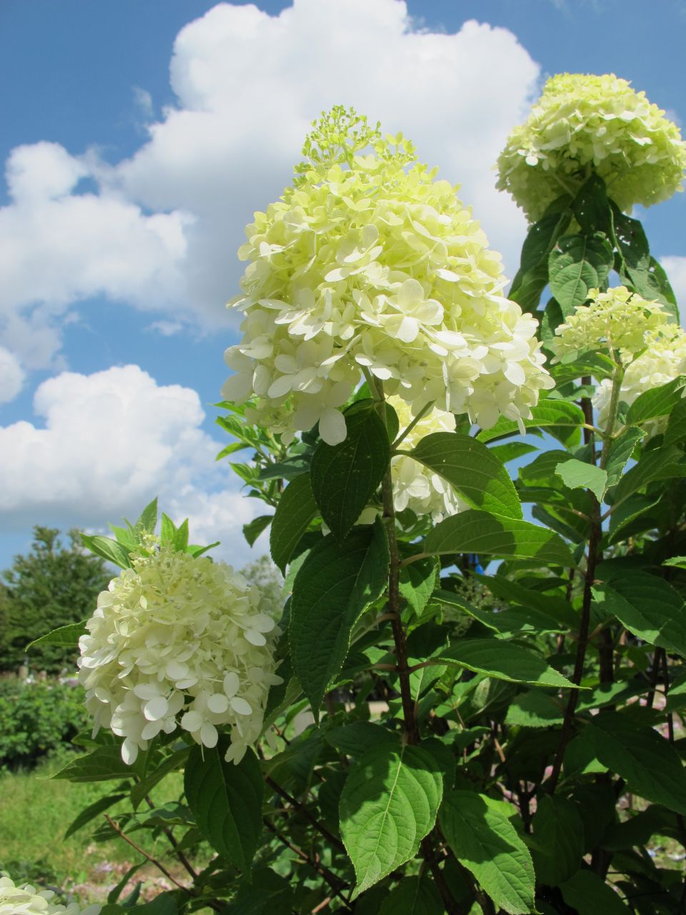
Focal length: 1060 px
Question: Which of the two, the spot at (587, 331) or the spot at (329, 560), is further from the camera?
(A) the spot at (329, 560)
(B) the spot at (587, 331)
Answer: B

Question: Please tell me the depth of the hydrangea floret at (376, 294) as seen from the camera.
(A) 56.4 cm
(B) 27.3 cm
Answer: A

Question: Looking at this photo, what's the depth of the green leaf at (333, 603)?
(A) 36.7 cm
(B) 59.2 cm
Answer: B

Question: Find the real distance, not the image one, between the green leaf at (333, 603) and the spot at (282, 693).
(A) 15.1 cm
(B) 8.8 cm
(C) 25.9 cm
(D) 44.5 cm
Answer: B

Question: Tell me the distance between the camera and the spot at (96, 695).
(A) 131.3 cm
(B) 91.6 cm
(C) 188.2 cm
(D) 63.9 cm
Answer: D

Question: The spot at (282, 693) is how far from the camera?
(A) 130.6 cm
(B) 64.6 cm
Answer: B

